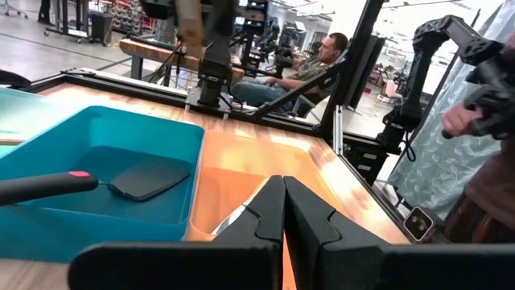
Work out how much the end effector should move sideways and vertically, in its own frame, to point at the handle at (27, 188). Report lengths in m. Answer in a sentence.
It's 0.201 m left and 0.049 m down in the gripper's frame.
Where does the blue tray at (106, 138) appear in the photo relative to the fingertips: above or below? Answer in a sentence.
The blue tray at (106, 138) appears above the fingertips in the photo.
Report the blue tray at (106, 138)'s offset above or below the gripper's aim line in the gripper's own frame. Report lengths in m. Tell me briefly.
Go 0.083 m down.
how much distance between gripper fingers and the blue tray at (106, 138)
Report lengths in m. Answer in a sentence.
Measured from the fingertips, the blue tray at (106, 138) is 0.438 m away.
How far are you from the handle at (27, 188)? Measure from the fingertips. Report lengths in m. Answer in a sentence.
The separation between the fingertips and the handle at (27, 188) measures 0.226 m.
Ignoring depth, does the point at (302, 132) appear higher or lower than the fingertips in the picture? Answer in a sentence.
The point at (302, 132) is higher in the picture.
